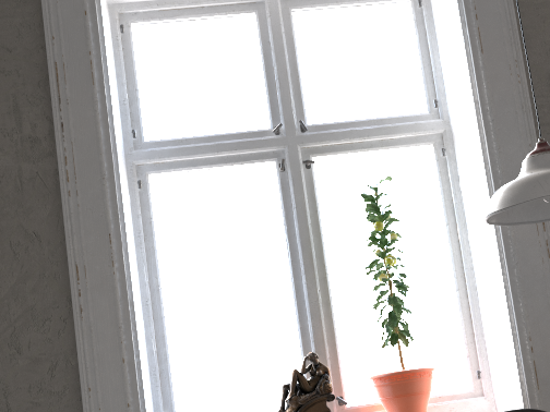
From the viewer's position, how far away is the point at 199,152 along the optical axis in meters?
3.97

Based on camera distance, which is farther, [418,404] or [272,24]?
[272,24]

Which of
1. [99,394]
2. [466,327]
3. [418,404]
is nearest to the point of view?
[99,394]

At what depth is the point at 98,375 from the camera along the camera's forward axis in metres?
3.35

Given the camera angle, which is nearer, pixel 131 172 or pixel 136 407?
pixel 136 407

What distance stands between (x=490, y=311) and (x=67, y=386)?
162 cm

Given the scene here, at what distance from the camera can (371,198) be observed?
384 cm

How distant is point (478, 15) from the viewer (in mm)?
3736

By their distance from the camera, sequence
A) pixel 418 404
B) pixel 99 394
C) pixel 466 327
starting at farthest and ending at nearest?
pixel 466 327 → pixel 418 404 → pixel 99 394

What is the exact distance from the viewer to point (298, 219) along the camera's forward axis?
3.92 metres

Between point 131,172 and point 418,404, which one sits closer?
point 418,404

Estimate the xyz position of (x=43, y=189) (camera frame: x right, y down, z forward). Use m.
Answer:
(-0.83, -0.06, 3.52)

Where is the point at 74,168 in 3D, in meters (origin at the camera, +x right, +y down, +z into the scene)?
(-0.71, -0.13, 3.52)

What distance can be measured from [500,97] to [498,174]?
0.99 feet

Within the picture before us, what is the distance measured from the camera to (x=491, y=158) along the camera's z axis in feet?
11.9

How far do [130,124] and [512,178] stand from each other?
1.54 meters

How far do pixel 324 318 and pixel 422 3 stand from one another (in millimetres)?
1418

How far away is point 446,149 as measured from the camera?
4.03 meters

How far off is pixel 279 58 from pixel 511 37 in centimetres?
95

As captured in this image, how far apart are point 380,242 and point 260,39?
1019mm

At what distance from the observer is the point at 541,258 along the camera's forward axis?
3.53m

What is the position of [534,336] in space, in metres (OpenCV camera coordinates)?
(0.95, 0.47, 3.46)

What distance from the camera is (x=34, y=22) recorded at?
3.67 meters
